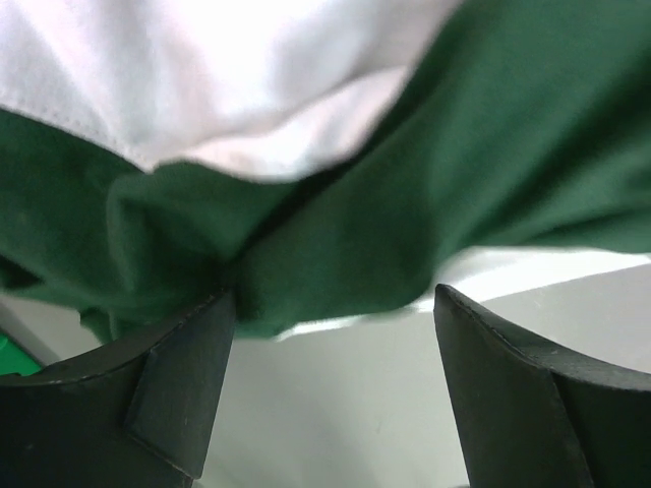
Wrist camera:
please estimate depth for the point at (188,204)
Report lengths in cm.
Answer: 12.1
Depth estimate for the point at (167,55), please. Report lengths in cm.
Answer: 9.8
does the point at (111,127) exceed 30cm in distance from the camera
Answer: Nope
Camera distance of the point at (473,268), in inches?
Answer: 6.3
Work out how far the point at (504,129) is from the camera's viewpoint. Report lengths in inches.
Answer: 4.2
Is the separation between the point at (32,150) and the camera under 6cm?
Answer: Nope
